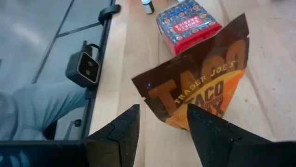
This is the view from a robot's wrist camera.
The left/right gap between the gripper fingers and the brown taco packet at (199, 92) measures 2.7 cm right.
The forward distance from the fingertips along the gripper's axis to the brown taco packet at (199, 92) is 0.7 cm.
